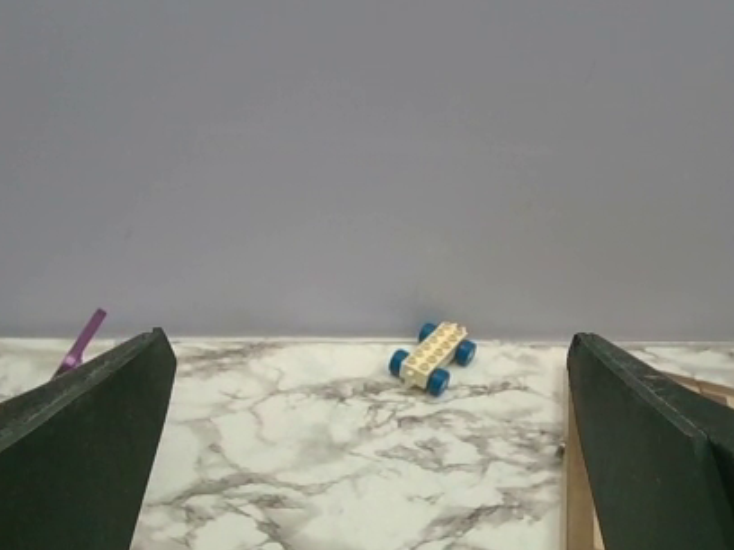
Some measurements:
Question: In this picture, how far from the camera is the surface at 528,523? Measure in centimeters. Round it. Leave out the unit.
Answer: 61

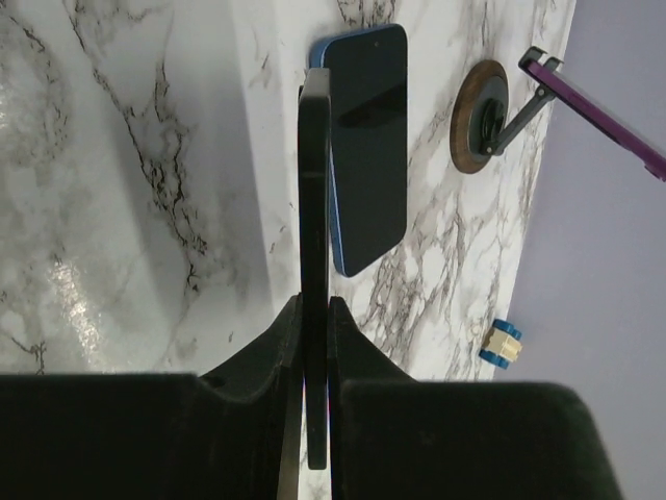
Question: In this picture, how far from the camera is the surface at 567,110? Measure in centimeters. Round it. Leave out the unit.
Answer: 49

